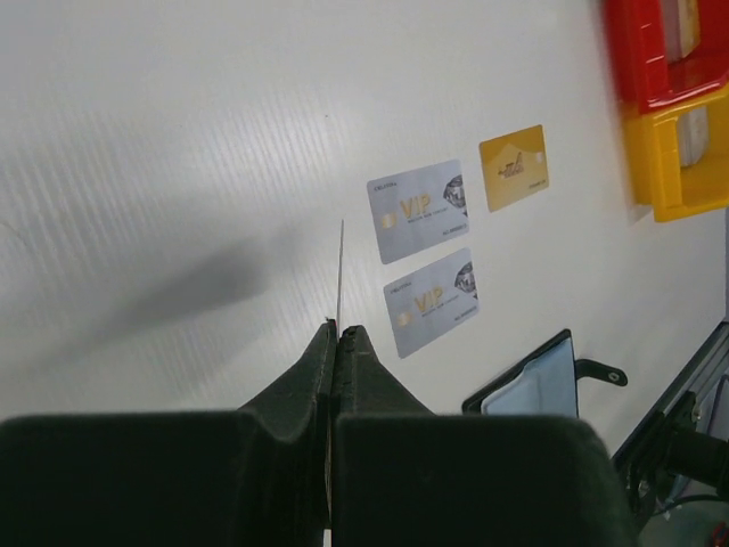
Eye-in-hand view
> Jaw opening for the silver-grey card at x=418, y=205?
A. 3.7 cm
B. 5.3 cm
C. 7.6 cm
B
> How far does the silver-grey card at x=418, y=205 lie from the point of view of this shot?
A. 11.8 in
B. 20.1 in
A
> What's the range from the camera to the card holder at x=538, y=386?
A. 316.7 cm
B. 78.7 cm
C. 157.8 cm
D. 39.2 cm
D
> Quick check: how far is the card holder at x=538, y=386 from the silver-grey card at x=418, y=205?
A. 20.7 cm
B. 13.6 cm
A
